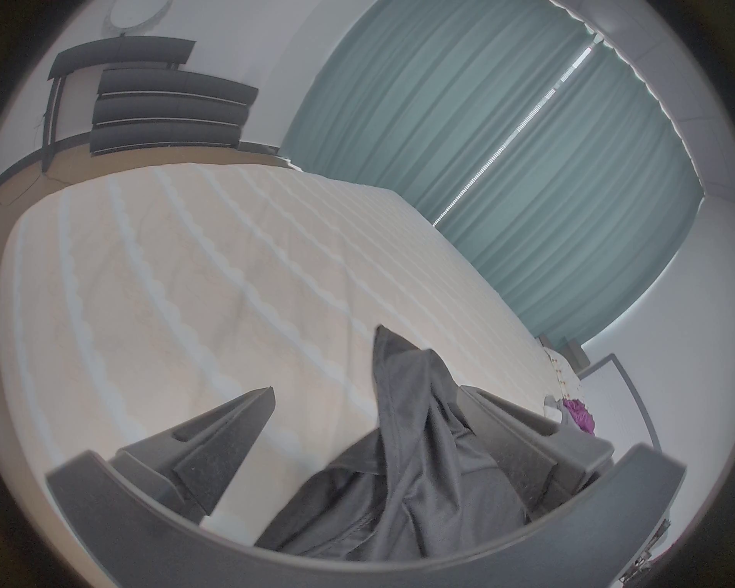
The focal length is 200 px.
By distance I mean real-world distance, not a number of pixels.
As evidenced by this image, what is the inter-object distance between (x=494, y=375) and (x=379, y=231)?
44.5 centimetres

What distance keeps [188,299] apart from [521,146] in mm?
1697

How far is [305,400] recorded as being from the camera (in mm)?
151

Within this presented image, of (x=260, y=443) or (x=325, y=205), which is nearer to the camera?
(x=260, y=443)

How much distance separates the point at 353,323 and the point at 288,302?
0.081 m

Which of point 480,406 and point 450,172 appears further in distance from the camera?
point 450,172

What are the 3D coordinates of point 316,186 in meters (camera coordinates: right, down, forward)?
(-0.132, -0.279, 0.473)

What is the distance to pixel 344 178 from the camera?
5.000ft

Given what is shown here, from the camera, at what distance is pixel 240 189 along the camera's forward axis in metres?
0.279

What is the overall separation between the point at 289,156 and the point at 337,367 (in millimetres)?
2165

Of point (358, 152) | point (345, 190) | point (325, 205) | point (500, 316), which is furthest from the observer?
point (358, 152)

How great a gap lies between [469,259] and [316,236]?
4.448 ft

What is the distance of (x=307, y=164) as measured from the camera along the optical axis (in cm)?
161.0

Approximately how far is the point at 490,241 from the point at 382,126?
46.14 inches

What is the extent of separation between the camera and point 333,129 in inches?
54.22

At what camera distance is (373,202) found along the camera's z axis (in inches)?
26.79

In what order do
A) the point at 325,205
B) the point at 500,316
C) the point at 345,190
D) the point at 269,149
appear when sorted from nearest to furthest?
the point at 325,205 < the point at 345,190 < the point at 500,316 < the point at 269,149

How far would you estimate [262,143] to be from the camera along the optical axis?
1.449 metres

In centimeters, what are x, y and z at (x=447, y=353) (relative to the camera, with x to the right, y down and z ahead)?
(14.0, 10.3, 32.6)

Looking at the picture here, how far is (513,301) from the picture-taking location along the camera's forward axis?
1.340m

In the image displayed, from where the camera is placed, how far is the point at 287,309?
0.199 m

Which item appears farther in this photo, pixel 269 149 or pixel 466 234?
pixel 269 149

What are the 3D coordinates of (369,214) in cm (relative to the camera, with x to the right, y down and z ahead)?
(0.4, -23.1, 55.6)
